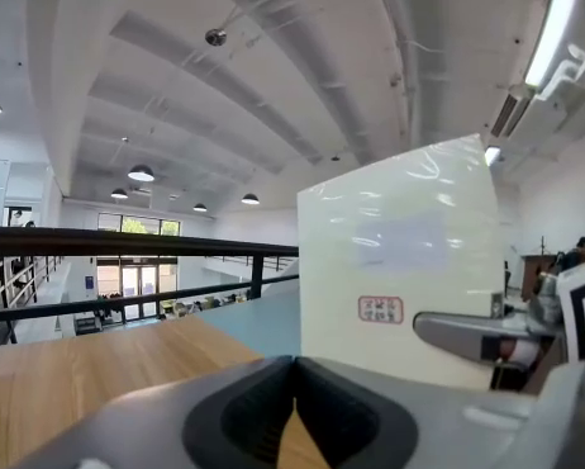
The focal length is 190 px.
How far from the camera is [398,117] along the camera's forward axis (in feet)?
9.629

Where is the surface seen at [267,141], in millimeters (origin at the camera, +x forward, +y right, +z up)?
(4710, -615, 2396)

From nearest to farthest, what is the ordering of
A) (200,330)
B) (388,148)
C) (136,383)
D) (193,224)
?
(136,383)
(200,330)
(388,148)
(193,224)

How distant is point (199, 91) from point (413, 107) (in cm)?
354.3

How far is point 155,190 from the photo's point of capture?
5644 mm

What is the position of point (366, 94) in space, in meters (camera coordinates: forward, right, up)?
(2.760, 1.211, 2.344)

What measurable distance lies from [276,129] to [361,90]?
1984 mm

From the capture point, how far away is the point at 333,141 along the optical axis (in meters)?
4.478

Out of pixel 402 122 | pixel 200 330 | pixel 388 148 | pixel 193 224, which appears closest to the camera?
pixel 200 330

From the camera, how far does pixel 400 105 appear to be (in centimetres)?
254.7

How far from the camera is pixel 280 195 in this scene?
6.203 meters

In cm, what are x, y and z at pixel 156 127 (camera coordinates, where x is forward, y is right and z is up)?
(355.6, -301.6, 252.2)

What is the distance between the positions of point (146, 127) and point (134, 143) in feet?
2.670

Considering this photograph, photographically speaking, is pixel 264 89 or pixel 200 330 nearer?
pixel 200 330

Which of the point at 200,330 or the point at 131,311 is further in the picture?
the point at 131,311

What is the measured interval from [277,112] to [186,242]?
3852 millimetres

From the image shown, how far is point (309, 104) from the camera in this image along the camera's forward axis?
3304mm

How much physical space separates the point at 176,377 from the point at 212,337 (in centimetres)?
21.3

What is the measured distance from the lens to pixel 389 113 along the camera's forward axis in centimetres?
308.3

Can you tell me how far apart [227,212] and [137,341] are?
7.147 meters

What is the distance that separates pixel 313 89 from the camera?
267.8 cm

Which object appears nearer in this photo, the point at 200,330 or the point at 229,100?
the point at 200,330

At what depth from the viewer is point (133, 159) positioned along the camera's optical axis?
4455 mm
